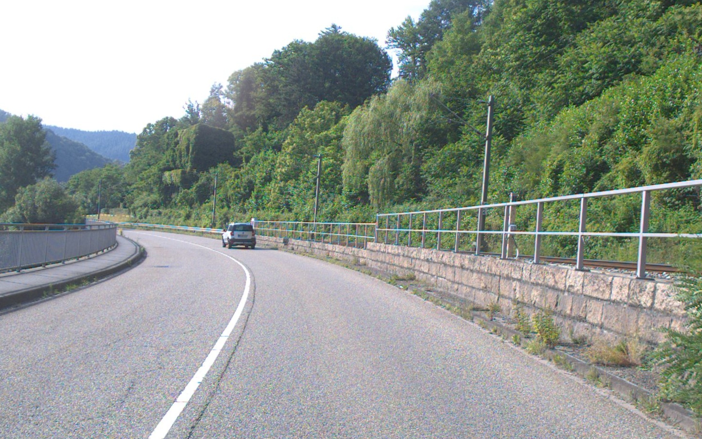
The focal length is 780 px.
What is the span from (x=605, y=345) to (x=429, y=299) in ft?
27.9

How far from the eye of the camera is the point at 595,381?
798 cm

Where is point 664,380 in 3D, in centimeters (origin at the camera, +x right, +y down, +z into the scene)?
(282, 138, 697)

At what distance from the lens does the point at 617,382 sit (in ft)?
25.1

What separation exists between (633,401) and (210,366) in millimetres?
4411

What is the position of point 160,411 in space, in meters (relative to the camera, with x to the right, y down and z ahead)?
(-1.56, 1.50, 6.35)

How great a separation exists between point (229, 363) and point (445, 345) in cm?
305

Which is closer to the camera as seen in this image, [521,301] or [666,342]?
[666,342]

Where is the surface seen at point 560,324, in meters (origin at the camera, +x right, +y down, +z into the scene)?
(2.68, 1.28, 9.92)

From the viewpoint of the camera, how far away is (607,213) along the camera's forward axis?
2792cm

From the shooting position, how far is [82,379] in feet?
25.2

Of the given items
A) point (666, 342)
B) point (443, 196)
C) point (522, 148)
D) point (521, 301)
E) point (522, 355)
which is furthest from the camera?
point (443, 196)

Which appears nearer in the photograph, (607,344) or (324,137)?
(607,344)

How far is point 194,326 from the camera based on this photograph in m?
12.2

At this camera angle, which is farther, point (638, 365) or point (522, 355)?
point (522, 355)

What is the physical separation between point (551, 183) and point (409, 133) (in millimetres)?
22690

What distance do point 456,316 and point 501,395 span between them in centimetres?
688

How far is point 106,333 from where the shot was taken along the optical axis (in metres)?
11.0

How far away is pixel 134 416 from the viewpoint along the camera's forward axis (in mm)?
6217

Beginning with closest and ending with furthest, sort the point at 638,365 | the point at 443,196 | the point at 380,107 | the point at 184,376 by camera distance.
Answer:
the point at 184,376 < the point at 638,365 < the point at 443,196 < the point at 380,107

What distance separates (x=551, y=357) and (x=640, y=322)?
1.18 meters

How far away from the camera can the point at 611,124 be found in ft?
112

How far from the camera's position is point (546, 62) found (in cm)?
5281
